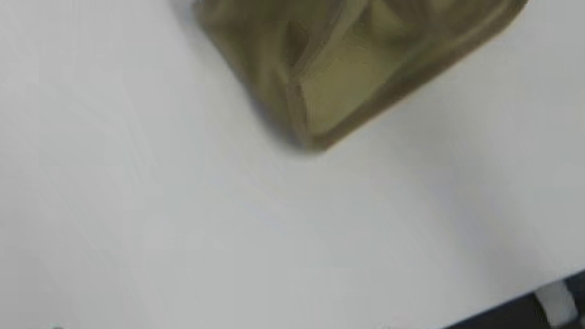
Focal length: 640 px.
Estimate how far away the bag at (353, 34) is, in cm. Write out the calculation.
Actual size ≈ 22.0 cm
Edges: (204, 34), (497, 34)
Size in the image = 497 - 204 = 293 px
Distance = focal length × actual size / size in the image = 640 × 22.0 / 293 = 48.1 cm
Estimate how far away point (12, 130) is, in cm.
45.4
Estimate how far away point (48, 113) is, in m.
0.46
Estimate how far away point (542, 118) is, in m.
0.47
